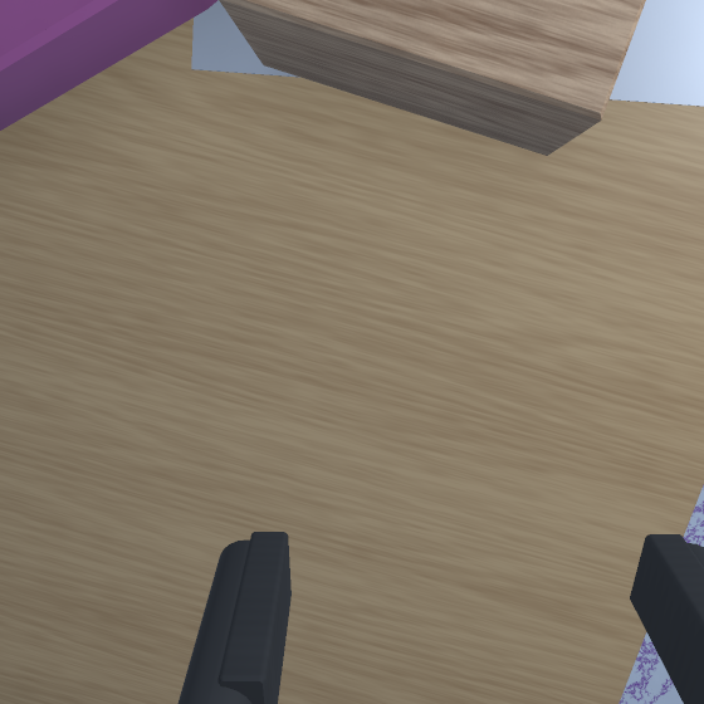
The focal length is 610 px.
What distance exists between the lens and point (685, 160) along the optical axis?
252mm

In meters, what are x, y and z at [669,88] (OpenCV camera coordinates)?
(0.129, -0.107, 0.248)

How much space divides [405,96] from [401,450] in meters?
0.15

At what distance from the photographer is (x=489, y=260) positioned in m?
0.26

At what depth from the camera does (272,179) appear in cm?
26.5

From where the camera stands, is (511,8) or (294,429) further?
(294,429)

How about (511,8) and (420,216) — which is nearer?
(511,8)

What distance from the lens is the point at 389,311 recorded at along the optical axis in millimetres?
270

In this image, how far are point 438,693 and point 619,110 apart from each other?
0.28 metres

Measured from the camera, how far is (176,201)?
0.27 m

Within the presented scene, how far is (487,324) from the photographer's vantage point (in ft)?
0.88

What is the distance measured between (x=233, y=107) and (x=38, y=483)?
0.20 meters

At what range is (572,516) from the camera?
0.915ft

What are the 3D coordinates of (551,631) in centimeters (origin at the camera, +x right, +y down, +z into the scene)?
(9.4, 13.2, 28.8)

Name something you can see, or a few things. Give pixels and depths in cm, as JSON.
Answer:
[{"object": "block", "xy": [456, 58], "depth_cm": 18.6}]

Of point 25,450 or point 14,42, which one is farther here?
point 25,450

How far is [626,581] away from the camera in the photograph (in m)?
0.28

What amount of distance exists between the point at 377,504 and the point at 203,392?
0.317 ft
